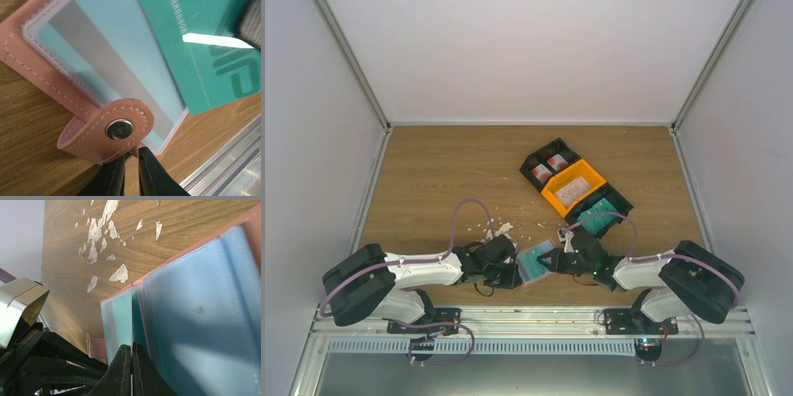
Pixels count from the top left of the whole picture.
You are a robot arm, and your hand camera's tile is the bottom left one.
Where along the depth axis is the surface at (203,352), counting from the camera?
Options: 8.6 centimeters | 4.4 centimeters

8.6 centimeters

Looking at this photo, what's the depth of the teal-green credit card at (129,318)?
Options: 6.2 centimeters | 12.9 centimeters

12.9 centimeters

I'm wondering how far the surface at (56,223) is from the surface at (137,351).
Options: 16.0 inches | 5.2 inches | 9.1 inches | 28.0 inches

16.0 inches

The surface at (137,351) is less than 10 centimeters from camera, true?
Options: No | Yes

Yes

